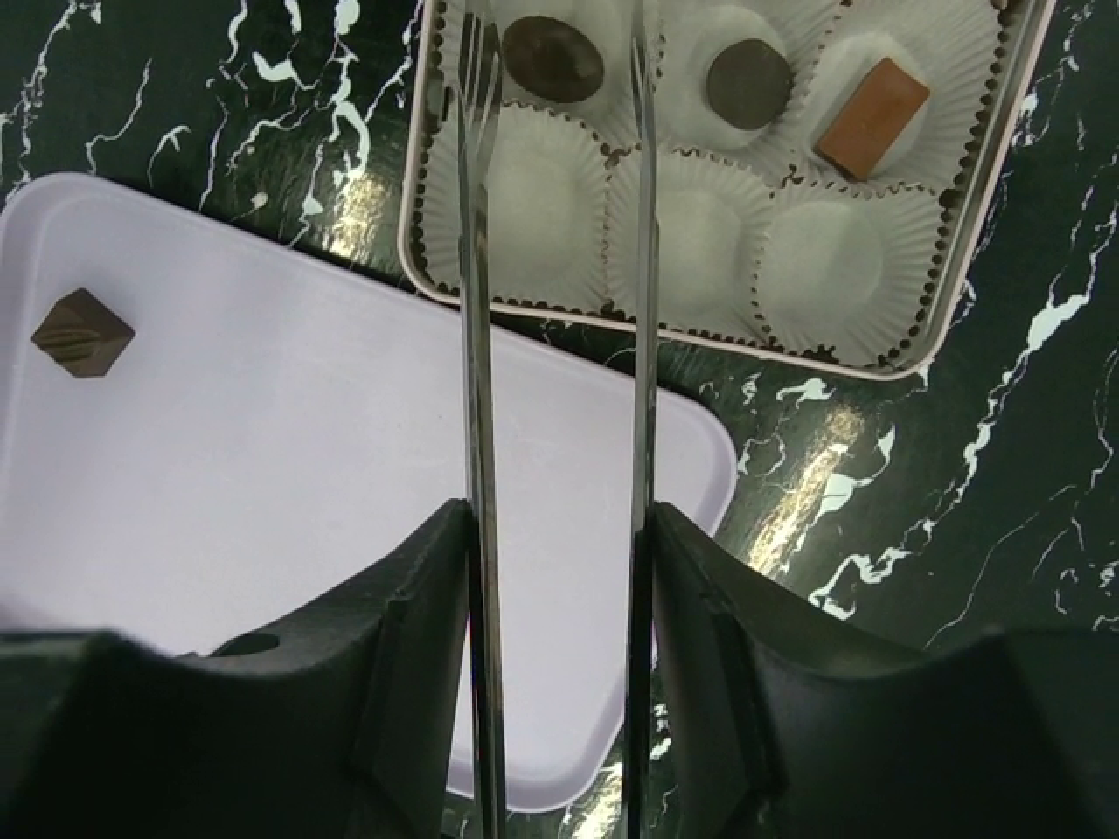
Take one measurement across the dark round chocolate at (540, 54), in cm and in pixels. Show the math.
Actual size ≈ 3.7 cm
Edge pixels: (503, 35), (602, 85)
Size in pixels = sqrt((602 - 503)^2 + (85 - 35)^2) = 111 px
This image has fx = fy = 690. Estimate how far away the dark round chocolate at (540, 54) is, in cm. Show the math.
Distance from the camera = focal length * actual size / size in pixels = 690 * 3.7 / 111 = 23.0 cm
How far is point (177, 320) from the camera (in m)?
0.278
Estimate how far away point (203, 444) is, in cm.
29.4
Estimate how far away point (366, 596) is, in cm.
9.2
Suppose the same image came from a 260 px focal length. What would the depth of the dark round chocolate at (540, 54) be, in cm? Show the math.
Distance from the camera = focal length * actual size / size in pixels = 260 * 3.7 / 111 = 8.7 cm
